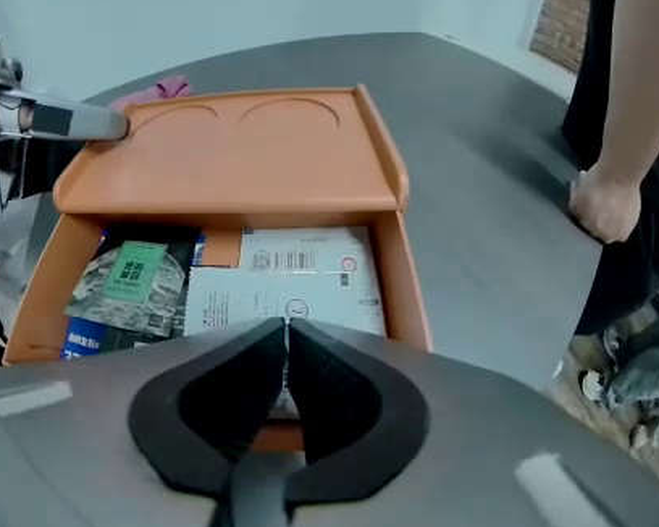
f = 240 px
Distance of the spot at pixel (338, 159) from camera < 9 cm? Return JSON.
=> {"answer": false}
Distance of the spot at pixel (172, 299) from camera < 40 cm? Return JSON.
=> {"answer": true}
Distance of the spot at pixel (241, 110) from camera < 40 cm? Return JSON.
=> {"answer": true}
